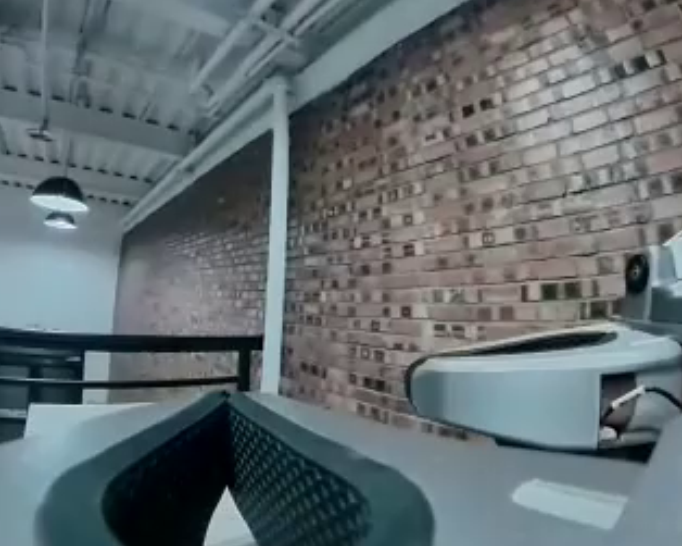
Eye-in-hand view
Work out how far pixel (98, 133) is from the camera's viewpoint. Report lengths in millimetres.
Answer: 2426 millimetres
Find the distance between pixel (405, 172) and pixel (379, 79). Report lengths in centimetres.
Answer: 53.8 centimetres
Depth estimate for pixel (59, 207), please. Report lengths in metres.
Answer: 2.201 metres
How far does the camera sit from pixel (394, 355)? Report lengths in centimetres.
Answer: 140.7 centimetres
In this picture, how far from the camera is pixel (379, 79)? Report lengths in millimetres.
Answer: 1534 millimetres
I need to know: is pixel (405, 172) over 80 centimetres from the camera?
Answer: yes
